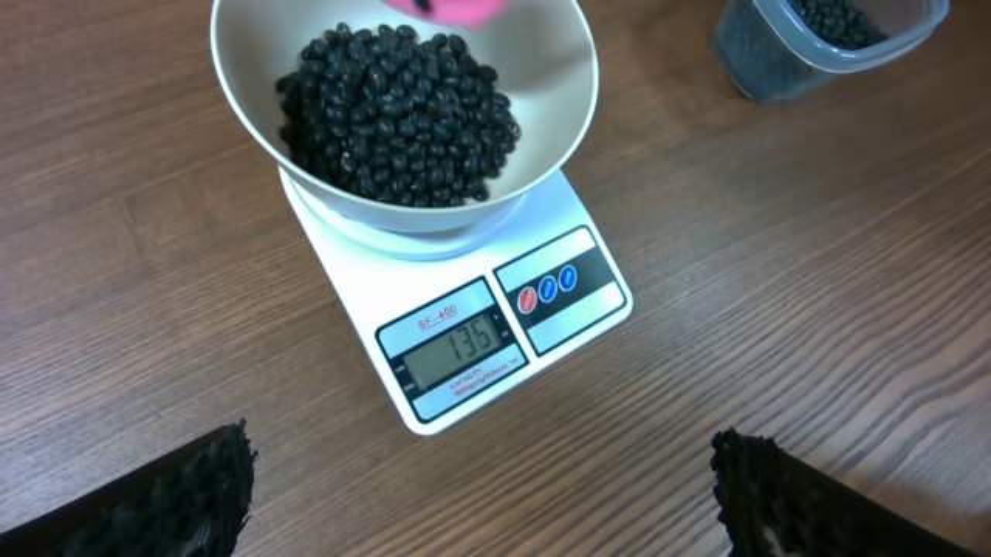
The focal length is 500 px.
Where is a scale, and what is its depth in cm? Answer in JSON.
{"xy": [476, 300], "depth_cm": 27.5}
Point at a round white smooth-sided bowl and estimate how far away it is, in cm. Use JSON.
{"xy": [534, 44], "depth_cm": 27.5}
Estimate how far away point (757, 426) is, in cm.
31.3
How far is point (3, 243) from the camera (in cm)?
25.3
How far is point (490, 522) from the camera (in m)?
0.26
